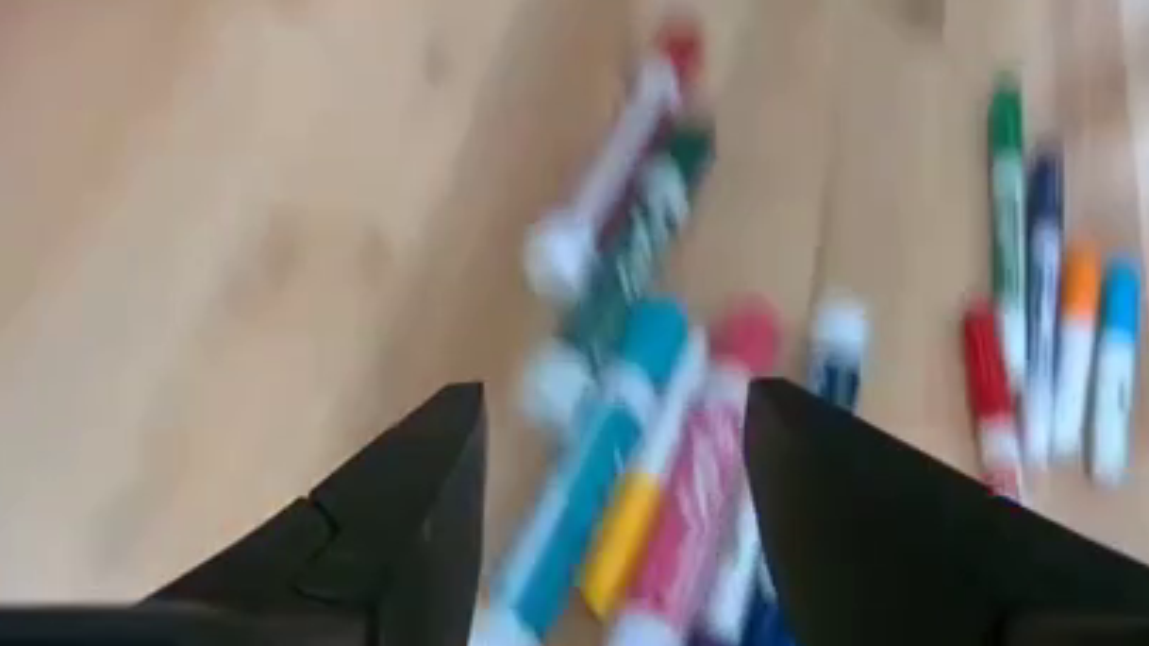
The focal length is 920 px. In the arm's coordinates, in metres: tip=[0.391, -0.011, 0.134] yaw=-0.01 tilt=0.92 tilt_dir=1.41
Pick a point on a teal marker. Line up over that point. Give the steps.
Teal marker: at (530, 587)
Spot straight below the gripper: (472, 642)
Gap right in the image ~ 0.012 m
Gap up in the image ~ 0.010 m
Image right, in the arm's axes = (cos(yaw), sin(yaw)) = (cos(-0.01), sin(-0.01)) = (1.000, -0.010)
Image up, in the arm's axes = (-sin(yaw), cos(yaw)) = (0.010, 1.000)
Move = gap right * image right + gap up * image up = 0.012 * (1.000, -0.010) + 0.010 * (0.010, 1.000) = (0.012, 0.010) m
Target = tip + move = (0.391, -0.011) + (0.012, 0.010) = (0.403, -0.001) m
Length of the move = sqrt(0.012**2 + 0.010**2) = 0.016 m
Lined up already (within 0.02 m)? 0.016 < 0.02, so yes
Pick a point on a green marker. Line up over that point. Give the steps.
Green marker: at (564, 369)
Spot straight below the gripper: (472, 642)
Gap right in the image ~ 0.020 m
Gap up in the image ~ 0.068 m
Image right, in the arm's axes = (cos(yaw), sin(yaw)) = (cos(-0.01), sin(-0.01)) = (1.000, -0.010)
Image up, in the arm's axes = (-sin(yaw), cos(yaw)) = (0.010, 1.000)
Move = gap right * image right + gap up * image up = 0.020 * (1.000, -0.010) + 0.068 * (0.010, 1.000) = (0.021, 0.068) m
Target = tip + move = (0.391, -0.011) + (0.021, 0.068) = (0.412, 0.057) m
Length of the move = sqrt(0.021**2 + 0.068**2) = 0.071 m
Lined up already (within 0.02 m)? 0.071 >= 0.02, so no
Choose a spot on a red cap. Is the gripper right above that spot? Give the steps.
Red cap: at (983, 361)
Spot straight below the gripper: (472, 642)
Gap right in the image ~ 0.166 m
Gap up in the image ~ 0.092 m
Image right, in the arm's axes = (cos(yaw), sin(yaw)) = (cos(-0.01), sin(-0.01)) = (1.000, -0.010)
Image up, in the arm's axes = (-sin(yaw), cos(yaw)) = (0.010, 1.000)
Move = gap right * image right + gap up * image up = 0.166 * (1.000, -0.010) + 0.092 * (0.010, 1.000) = (0.167, 0.090) m
Target = tip + move = (0.391, -0.011) + (0.167, 0.090) = (0.558, 0.079) m
Length of the move = sqrt(0.167**2 + 0.090**2) = 0.190 m
Lined up (within 0.02 m)? 0.190 >= 0.02, so no
